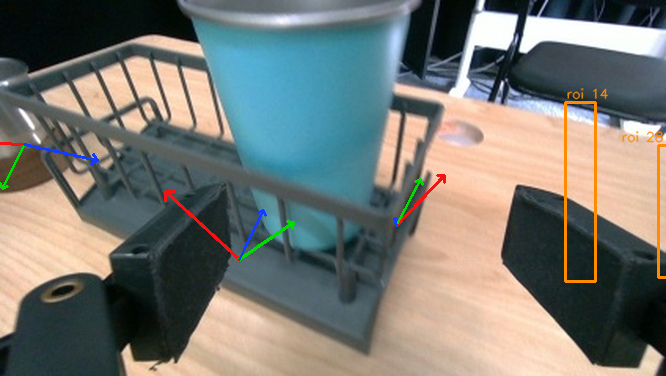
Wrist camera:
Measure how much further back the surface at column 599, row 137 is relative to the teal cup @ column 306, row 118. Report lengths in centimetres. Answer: 22.2
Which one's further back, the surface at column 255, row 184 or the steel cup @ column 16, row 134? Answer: steel cup @ column 16, row 134
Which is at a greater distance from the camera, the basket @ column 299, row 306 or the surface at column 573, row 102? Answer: surface at column 573, row 102
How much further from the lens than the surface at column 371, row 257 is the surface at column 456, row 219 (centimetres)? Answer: 5.7
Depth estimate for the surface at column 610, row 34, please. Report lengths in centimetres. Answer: 128.4
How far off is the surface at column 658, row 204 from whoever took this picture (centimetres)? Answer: 26.4
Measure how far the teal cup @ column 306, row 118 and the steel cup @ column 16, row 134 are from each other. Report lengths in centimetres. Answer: 28.4
